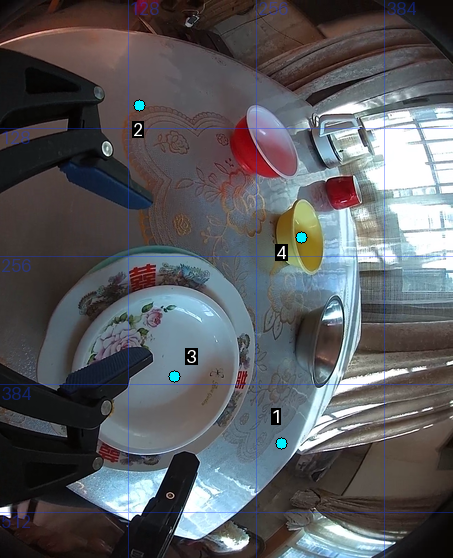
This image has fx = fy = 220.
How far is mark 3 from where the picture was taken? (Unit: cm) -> Looks like 18.1 centimetres.
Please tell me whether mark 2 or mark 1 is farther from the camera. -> My answer is mark 1.
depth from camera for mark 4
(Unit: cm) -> The camera is 34.6 centimetres from mark 4.
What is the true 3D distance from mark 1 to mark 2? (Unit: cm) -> Looks like 63.4 centimetres.
